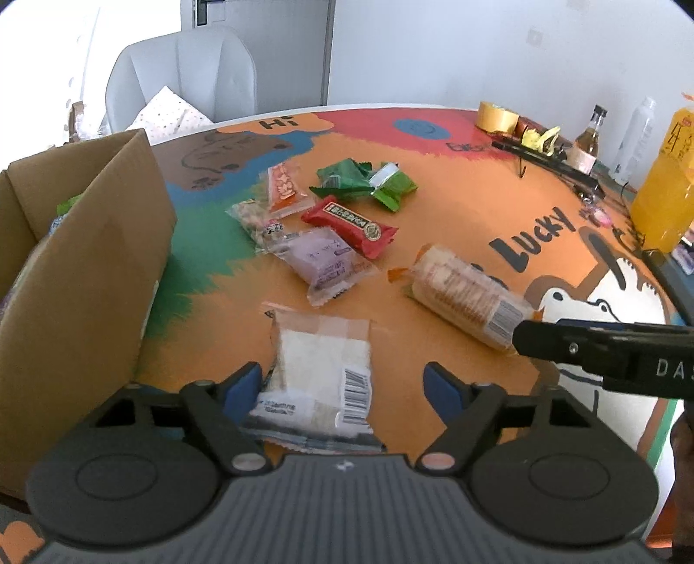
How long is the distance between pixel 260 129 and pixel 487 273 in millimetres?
358

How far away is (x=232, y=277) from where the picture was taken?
8.45 inches

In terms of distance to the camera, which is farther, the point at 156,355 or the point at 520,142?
the point at 520,142

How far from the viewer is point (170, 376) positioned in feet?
0.527

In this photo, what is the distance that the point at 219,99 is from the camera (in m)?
0.820

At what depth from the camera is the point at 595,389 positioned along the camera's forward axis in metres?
0.173

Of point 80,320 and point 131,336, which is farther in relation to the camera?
point 131,336

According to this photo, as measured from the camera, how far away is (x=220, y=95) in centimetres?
81.3

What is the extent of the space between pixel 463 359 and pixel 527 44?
1.022 m

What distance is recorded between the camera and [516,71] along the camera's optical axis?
2.373ft

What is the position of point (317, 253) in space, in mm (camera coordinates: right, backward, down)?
(-16, -200, -23)

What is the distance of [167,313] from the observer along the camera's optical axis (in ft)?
0.618

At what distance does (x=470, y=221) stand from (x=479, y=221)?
11mm

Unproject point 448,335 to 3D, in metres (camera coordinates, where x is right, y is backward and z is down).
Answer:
(0.067, -0.198, 0.029)

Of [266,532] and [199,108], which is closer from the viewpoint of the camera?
[266,532]

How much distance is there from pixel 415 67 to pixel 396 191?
3.934ft

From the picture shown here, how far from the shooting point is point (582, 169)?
1.415 feet

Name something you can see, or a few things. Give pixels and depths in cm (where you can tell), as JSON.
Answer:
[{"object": "dark label", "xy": [351, 221], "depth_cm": 23.7}, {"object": "dotted cushion", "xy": [168, 116], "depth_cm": 74.0}, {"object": "orange-printed clear packet", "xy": [284, 191]}, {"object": "barcode", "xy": [355, 397], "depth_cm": 13.3}, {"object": "tall yellow juice carton", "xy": [666, 187]}, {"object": "open brown cardboard box", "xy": [87, 278], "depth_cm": 10.1}]
